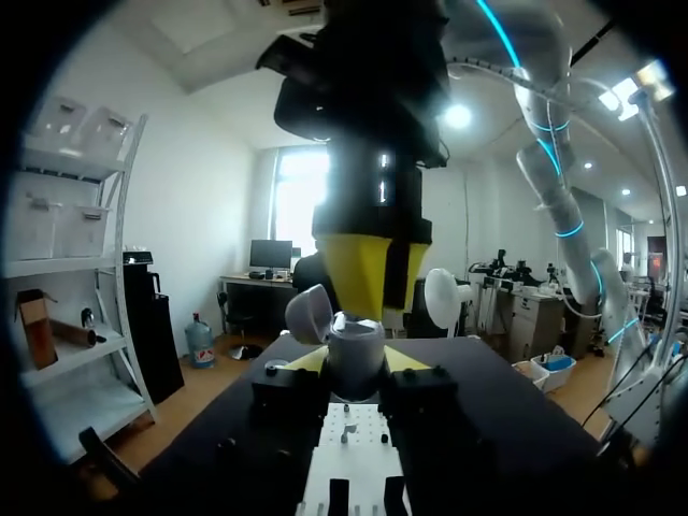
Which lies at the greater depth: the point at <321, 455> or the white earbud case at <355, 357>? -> point at <321, 455>
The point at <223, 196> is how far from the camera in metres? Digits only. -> 2.24
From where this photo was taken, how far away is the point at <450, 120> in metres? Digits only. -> 1.95
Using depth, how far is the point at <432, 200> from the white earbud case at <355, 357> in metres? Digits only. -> 3.06
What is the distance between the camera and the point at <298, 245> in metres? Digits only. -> 3.03
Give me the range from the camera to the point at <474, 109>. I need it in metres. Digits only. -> 1.62
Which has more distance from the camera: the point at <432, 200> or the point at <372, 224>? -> point at <432, 200>
